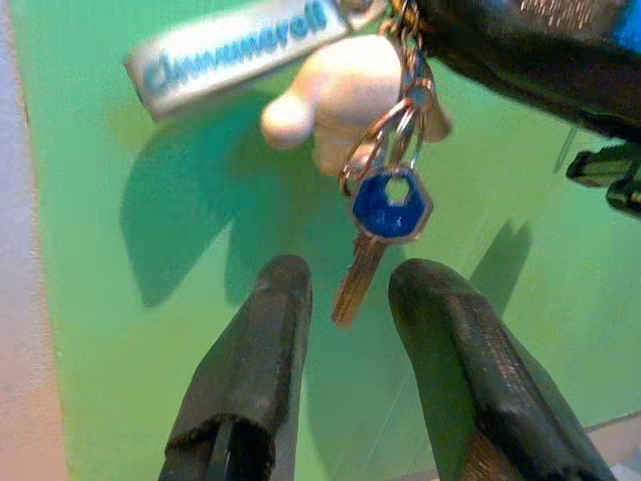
### Quick one: depth of the grey lettered tag at [236, 49]? Measure in cm. Roughly is fine. Digits only.
9

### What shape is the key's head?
Roughly hexagonal

### Find the depth of pixel [126, 408]. Measure in cm. Roughly is fine. Digits only.
16

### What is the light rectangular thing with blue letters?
It is a lettered tag hanging with the key.

### Please tell me the depth of pixel [337, 94] as seen from the camera. Measure in cm. Roughly is fine. Digits only.
9

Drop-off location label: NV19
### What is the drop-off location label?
The drop-off location label is NV19.

### How much distance separates the camera from pixel [223, 356]? Measure in cm. Roughly is fine. Digits only.
7

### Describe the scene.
A key hangs from metal rings between two dark gripper fingers, above a green surface. A pale, rounded charm and a light tag with blue lettering hang with it. Another dark object reaches in from the top right, and shadows fall on the green surface.

